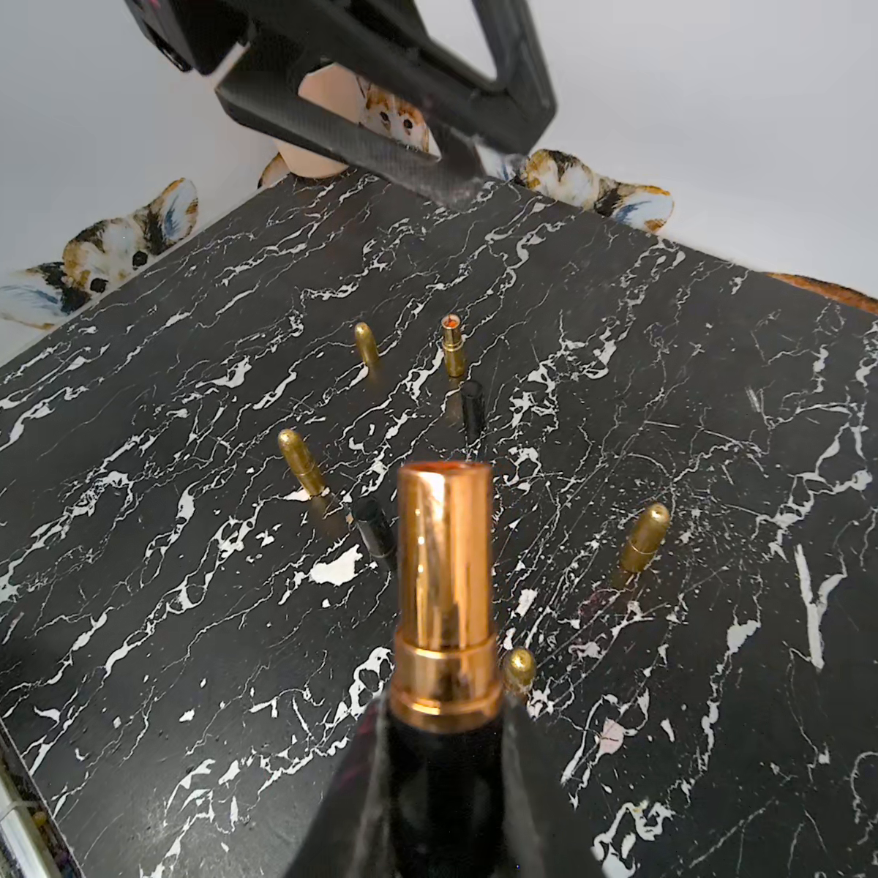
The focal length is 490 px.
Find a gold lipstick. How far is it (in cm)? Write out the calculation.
Location: (445, 687)
Endpoints: (399, 597), (491, 597)
Apparent size = 491 - 399 = 92 px
Actual size ~ 1.4 cm
Distance = focal length * actual size / apparent size = 490 * 1.4 / 92 = 7.5 cm
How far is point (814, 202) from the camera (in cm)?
47.3
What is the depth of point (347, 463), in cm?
43.2
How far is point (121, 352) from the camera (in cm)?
53.3
